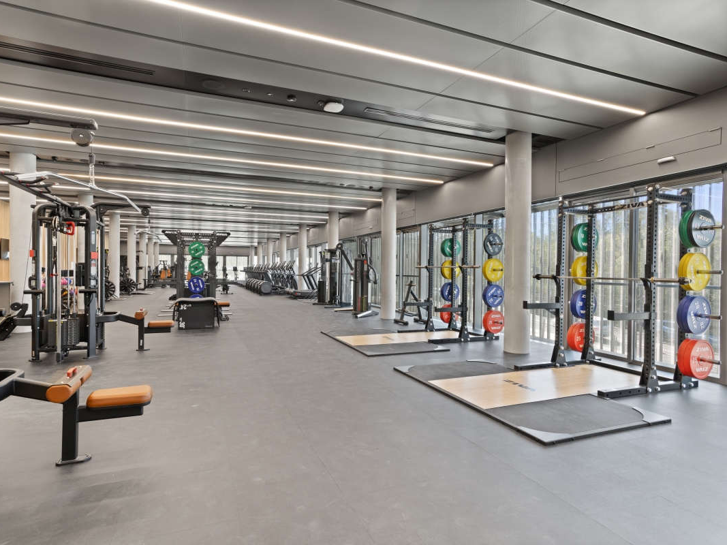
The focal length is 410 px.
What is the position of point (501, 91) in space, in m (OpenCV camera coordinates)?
(1.63, -2.14, 4.85)

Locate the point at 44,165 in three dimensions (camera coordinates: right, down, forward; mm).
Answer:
(-6822, -2293, 8460)

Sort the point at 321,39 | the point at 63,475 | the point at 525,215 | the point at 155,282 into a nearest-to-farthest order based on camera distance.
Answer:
the point at 63,475, the point at 321,39, the point at 525,215, the point at 155,282

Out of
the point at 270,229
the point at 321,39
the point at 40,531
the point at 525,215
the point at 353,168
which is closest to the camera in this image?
the point at 40,531

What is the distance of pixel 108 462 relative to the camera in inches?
105

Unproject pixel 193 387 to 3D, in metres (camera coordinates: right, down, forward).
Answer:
(-1.84, 1.25, 4.32)

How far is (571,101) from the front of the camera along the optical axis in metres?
5.11

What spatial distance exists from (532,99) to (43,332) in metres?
7.35

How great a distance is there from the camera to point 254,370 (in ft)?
16.7

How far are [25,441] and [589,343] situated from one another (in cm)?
611

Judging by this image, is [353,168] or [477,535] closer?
[477,535]

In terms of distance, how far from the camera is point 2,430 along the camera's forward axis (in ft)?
10.3

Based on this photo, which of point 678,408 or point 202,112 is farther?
point 202,112

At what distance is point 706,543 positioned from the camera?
1.99m

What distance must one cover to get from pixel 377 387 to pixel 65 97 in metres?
5.13

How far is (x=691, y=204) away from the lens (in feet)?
15.2

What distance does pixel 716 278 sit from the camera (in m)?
5.03

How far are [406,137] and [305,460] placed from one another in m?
5.25

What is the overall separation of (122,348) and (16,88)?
12.5ft

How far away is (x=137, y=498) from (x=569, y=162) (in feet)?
22.7

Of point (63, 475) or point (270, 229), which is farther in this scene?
point (270, 229)

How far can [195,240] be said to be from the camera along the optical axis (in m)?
9.87

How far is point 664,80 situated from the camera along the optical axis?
4.50m
